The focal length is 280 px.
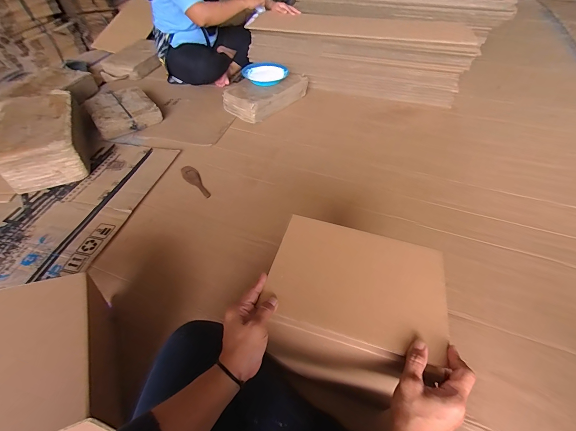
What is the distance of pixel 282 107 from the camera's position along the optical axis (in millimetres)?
1243

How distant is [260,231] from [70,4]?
5.858 feet

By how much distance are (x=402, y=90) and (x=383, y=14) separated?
38.2 cm

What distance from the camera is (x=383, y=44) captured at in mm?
1198

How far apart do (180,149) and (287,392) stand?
0.898 meters

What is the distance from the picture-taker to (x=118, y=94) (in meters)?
1.193

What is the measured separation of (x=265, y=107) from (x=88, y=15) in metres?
1.349

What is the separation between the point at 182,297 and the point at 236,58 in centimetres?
127.2

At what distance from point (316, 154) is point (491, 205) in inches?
24.08

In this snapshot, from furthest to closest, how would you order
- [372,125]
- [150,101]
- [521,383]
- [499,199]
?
[150,101]
[372,125]
[499,199]
[521,383]

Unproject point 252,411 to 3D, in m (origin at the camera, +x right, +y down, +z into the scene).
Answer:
(-0.058, 0.316, 0.444)

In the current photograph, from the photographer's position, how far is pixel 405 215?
3.002 feet

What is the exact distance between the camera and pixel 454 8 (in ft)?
3.853

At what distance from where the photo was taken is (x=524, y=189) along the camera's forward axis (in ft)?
3.092

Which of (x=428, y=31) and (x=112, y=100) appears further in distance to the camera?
(x=428, y=31)

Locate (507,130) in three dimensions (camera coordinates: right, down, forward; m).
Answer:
(0.890, -0.343, 1.113)

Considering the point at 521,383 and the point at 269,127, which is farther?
the point at 269,127

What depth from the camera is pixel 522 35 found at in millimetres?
1568

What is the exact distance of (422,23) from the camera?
4.091 feet

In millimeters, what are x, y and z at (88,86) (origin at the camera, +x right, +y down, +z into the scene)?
(-901, -582, 1240)

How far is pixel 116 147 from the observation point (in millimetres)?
1049

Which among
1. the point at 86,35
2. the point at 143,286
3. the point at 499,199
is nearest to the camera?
the point at 143,286
